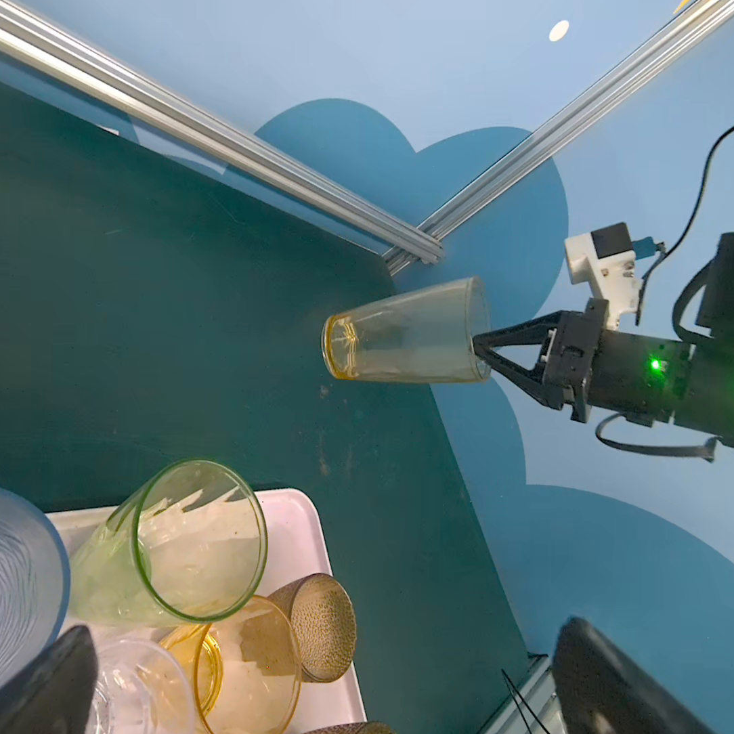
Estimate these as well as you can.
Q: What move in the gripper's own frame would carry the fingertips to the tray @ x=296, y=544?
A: 26 millimetres left, then 260 millimetres down, then 286 millimetres forward
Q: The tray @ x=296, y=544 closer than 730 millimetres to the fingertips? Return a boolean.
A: True
